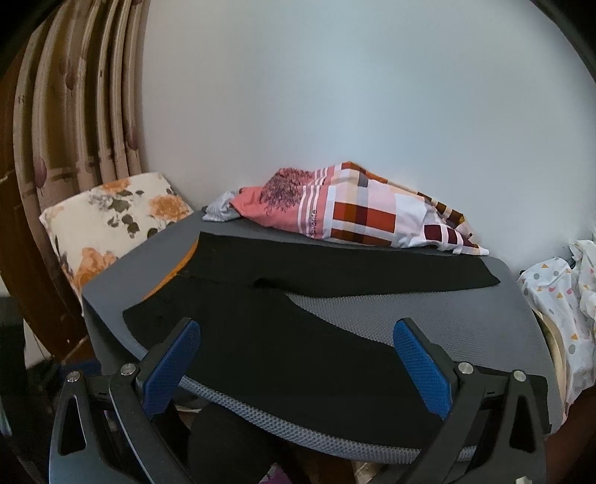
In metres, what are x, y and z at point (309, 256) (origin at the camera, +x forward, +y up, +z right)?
(0.561, -0.009, 0.030)

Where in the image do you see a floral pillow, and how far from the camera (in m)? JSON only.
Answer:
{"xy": [108, 223], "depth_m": 0.592}

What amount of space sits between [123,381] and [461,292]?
0.59 meters

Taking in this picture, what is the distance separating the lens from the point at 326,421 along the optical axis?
22.7 centimetres

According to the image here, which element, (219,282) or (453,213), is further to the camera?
(453,213)

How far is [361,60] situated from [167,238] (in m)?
0.86

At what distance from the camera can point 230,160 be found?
0.83m

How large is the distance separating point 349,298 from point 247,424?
0.983ft

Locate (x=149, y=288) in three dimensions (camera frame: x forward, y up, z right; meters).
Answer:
(0.459, -0.084, -0.348)

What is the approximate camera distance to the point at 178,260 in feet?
1.84

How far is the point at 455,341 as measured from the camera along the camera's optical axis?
12.65 inches

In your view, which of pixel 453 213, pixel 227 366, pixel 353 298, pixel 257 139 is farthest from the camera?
pixel 257 139

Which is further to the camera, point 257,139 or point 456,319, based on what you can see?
point 257,139

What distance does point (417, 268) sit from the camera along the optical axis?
1.686 feet

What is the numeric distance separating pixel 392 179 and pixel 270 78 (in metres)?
0.55

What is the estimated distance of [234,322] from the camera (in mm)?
366

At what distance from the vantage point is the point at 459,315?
373mm

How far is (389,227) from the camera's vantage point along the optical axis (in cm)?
57.3
